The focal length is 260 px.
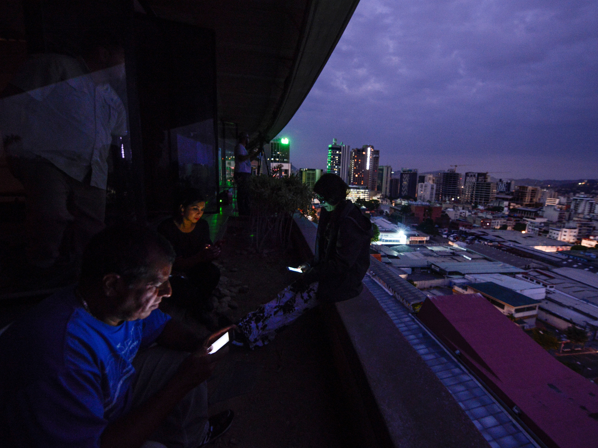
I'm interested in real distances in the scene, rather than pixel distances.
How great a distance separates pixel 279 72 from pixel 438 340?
22.6 feet

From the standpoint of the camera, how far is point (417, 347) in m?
6.34

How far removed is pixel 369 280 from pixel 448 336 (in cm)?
221

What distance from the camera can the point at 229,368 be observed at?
1979 millimetres

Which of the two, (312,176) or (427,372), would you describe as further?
(312,176)

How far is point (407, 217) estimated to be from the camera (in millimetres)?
54057

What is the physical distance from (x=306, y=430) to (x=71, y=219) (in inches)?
89.1

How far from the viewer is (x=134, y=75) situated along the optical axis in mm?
2412

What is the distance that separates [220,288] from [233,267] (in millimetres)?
856

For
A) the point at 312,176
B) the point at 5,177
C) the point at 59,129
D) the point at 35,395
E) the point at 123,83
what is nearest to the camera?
the point at 35,395

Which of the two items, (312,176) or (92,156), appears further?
(312,176)

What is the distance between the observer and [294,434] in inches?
59.6

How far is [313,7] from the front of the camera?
195cm

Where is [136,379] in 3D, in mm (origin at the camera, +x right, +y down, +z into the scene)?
(-735, 707, 1194)

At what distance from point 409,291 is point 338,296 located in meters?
12.9

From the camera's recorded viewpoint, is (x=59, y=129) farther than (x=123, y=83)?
No

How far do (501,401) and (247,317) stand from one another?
17.5 feet

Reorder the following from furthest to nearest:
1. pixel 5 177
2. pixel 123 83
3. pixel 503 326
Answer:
pixel 503 326 → pixel 5 177 → pixel 123 83

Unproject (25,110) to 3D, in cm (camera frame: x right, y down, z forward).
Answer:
(-195, -81, 189)

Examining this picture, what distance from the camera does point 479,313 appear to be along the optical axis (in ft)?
22.2

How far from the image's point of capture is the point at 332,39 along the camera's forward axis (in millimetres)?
2451

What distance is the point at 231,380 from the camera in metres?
1.88

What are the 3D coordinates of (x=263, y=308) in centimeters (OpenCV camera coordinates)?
(-30, 72, 226)
